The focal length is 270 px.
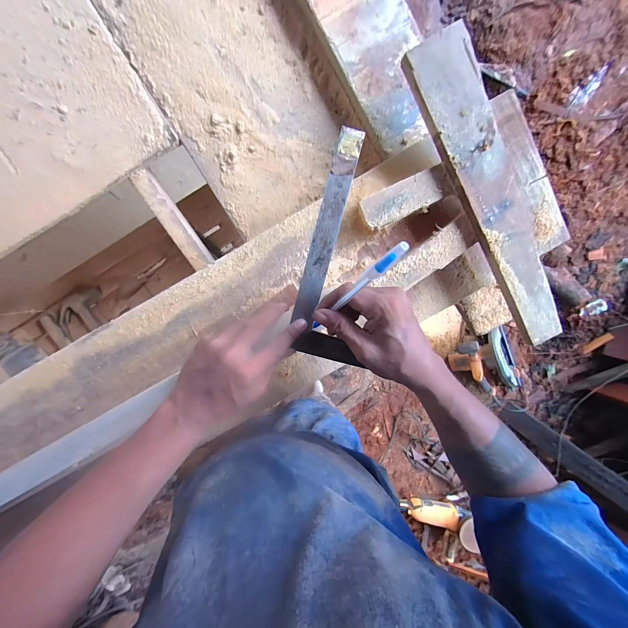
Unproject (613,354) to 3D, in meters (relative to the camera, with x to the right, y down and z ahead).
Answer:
(1.276, 0.174, 1.156)

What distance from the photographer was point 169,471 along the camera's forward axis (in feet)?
0.834

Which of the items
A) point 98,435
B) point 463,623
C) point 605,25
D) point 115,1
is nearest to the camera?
point 463,623

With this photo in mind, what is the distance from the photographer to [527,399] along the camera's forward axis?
4.051ft

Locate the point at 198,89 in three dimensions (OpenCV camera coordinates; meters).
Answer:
(-0.169, -0.330, 0.399)

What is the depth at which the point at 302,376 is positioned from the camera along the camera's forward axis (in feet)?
1.338

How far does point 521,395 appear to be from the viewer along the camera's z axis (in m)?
1.235

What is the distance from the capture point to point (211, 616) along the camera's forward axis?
18.3 cm

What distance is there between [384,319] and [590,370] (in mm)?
1555

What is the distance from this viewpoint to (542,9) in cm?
106.4

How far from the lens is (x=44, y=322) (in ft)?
2.438

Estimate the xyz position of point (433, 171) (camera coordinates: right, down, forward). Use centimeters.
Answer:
(15.3, -18.2, 34.7)

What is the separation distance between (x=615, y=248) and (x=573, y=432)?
853 millimetres

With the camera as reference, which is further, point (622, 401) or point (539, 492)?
point (622, 401)

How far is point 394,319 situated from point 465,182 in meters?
0.225

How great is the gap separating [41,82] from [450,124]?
57.3 cm

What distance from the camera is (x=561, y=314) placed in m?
1.295

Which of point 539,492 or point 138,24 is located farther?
point 138,24

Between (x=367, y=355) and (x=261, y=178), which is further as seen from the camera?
(x=261, y=178)

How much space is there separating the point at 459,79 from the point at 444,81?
0.66 inches

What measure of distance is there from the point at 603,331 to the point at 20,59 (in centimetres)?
193.3

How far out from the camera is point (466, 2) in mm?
1140

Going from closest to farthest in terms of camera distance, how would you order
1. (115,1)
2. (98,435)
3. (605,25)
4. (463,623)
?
(463,623)
(98,435)
(115,1)
(605,25)
